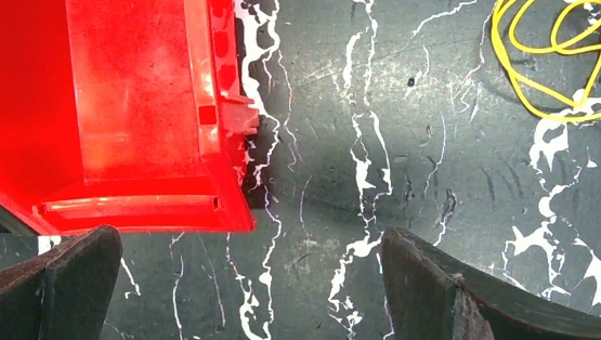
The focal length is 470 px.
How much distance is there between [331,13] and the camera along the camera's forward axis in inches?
9.68

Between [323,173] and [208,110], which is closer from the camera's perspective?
[208,110]

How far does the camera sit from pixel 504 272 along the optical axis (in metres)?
0.244

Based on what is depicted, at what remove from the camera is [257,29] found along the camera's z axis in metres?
0.252

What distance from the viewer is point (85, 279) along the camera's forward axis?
0.387 ft

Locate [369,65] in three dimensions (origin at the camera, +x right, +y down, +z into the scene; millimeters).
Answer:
(35, -54, 245)

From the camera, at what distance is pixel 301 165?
25.5 centimetres

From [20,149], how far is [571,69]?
26.7cm

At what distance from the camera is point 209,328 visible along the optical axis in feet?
0.890

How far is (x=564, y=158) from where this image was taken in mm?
236

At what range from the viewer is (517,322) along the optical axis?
0.071 metres

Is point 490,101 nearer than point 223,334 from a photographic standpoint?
Yes

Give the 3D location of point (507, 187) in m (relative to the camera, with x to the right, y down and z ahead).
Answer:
(0.103, 0.009, 0.241)

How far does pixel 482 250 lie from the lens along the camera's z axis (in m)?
0.245

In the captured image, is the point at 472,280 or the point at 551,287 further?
the point at 551,287

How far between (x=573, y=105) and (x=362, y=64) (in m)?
0.102

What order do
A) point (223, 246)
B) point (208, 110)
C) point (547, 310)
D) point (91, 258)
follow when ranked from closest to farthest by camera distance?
1. point (547, 310)
2. point (91, 258)
3. point (208, 110)
4. point (223, 246)

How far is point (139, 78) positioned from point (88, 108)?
0.035 meters

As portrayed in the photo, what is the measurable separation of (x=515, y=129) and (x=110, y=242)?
196 millimetres

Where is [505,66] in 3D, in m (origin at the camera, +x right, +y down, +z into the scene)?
(0.095, -0.048, 0.226)

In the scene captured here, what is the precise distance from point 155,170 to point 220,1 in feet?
0.339

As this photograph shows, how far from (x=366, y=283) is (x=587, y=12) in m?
0.170

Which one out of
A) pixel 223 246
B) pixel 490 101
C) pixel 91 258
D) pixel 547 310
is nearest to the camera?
pixel 547 310
